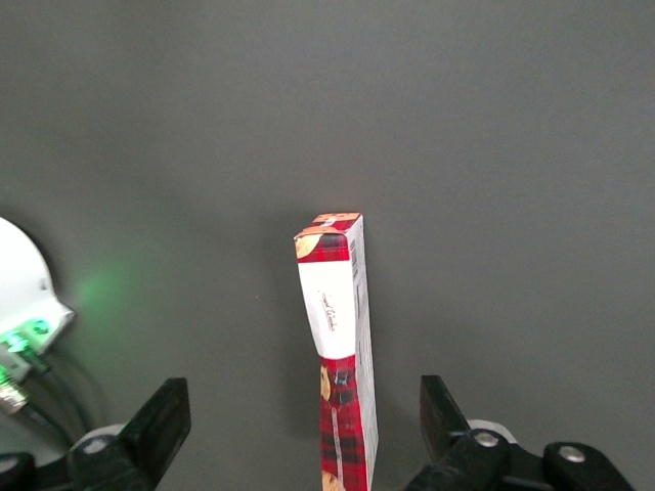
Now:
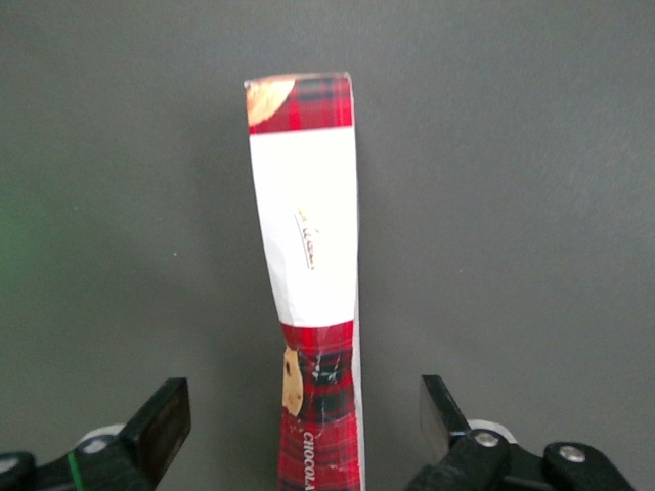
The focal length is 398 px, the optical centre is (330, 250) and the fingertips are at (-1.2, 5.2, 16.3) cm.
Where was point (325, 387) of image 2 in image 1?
[341, 387]
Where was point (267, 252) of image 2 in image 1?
[309, 319]
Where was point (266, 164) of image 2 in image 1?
[306, 276]
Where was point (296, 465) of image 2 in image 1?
[328, 424]
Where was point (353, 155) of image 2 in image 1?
[352, 270]
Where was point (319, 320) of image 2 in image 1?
[336, 355]
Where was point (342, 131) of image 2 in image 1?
[344, 262]
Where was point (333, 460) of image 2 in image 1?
[347, 423]
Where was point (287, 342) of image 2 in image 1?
[322, 363]
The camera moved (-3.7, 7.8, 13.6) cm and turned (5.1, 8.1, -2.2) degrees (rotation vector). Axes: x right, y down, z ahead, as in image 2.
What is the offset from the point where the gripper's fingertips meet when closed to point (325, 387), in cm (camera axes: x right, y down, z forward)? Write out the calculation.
In image 1: (341, 387)
Lens distortion: small
With the camera's turn undone = (341, 387) rotated by (-5.1, -8.1, 2.2) degrees = (278, 428)
Shift in x = 278 − 325 = -47 px
Pixels from centre = 278 − 330 = -52 px
Depth = (focal length × move right − pixels from centre × move ahead) / shift = (398 × (-3.7) − (-52) × 13.6) / (-47) = (-1472.6 − (-707.2)) / (-47) = -765.4 / (-47) = 16.3 cm
Right of the camera = (x − centre x) × depth / focal length = (325 − 330) × 16.3 / 398 = -0.2 cm
Down from the camera = (y − centre y) × depth / focal length = (387 − 250) × 16.3 / 398 = 5.6 cm
From the fingertips = (right, down, depth) − fingertips = (-0.2, 5.6, 16.3) − (-1.2, 5.2, 16.3) = (1.0, 0.4, 0.0) cm
Would closing now pinch that exact spot? yes
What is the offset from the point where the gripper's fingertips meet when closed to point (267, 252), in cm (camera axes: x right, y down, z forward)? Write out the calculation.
In image 1: (309, 319)
Lens distortion: small
With the camera's turn undone = (309, 319) rotated by (-5.1, -8.1, 2.2) degrees = (247, 356)
Shift in y = 356 − 252 = 104 px
Pixels from centre = 356 − 250 = 106 px
Depth = (focal length × move down − pixels from centre × move ahead) / shift = (398 × 7.8 − 106 × 13.6) / 104 = (3104.4 − 1441.6) / 104 = 1662.8 / 104 = 16.0 cm
Right of the camera = (x − centre x) × depth / focal length = (267 − 330) × 16.0 / 398 = -2.5 cm
Down from the camera = (y − centre y) × depth / focal length = (252 − 250) × 16.0 / 398 = 0.1 cm
From the fingertips = (right, down, depth) − fingertips = (-2.5, 0.1, 16.0) − (-1.2, 5.2, 16.3) = (-1.3, -5.1, -0.3) cm
Would closing now pinch that exact spot? no
